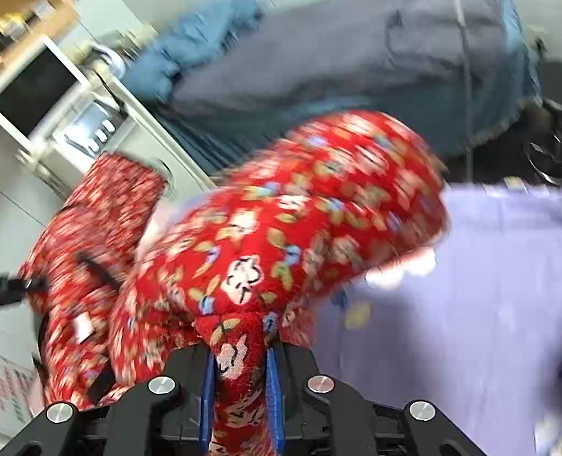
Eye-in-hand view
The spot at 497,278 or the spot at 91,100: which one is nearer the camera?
That would be the spot at 497,278.
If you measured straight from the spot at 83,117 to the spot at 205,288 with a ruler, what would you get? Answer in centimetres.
Somewhere around 118.8 cm.
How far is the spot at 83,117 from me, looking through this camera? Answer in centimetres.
99.1 cm or so.
